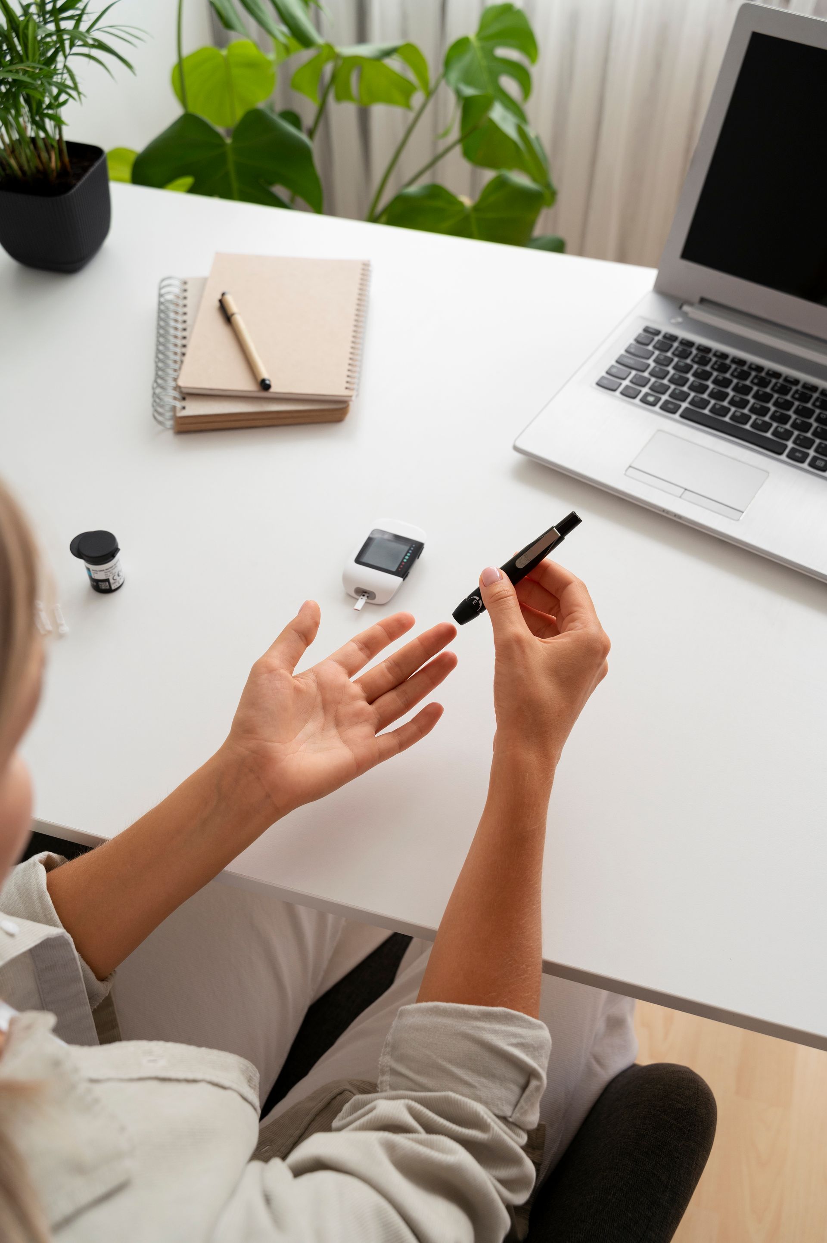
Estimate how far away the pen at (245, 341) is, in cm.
100.8
